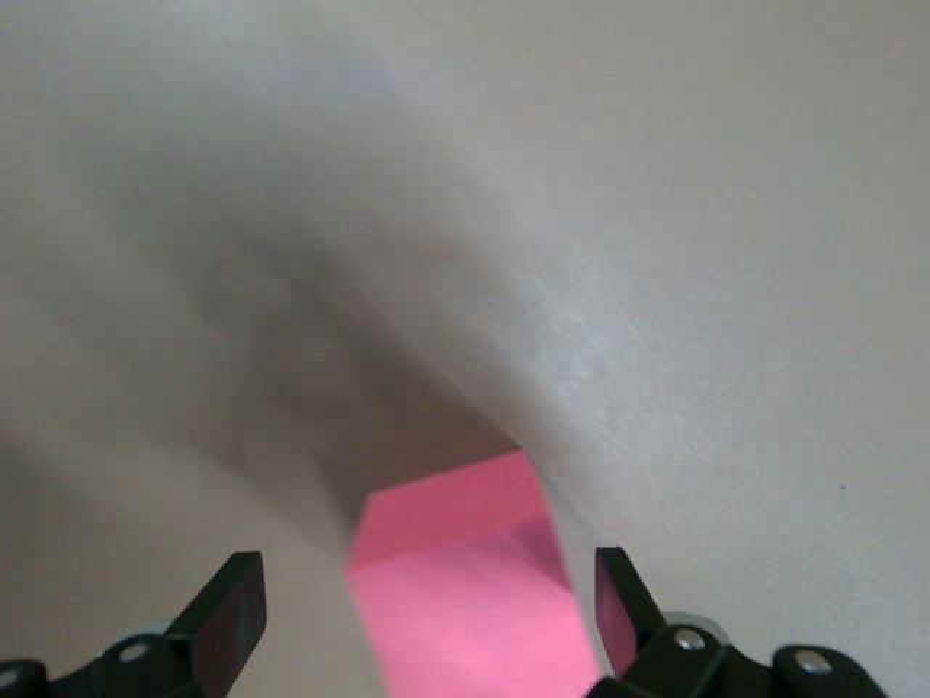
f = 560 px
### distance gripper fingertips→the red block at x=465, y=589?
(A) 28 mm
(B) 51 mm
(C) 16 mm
C

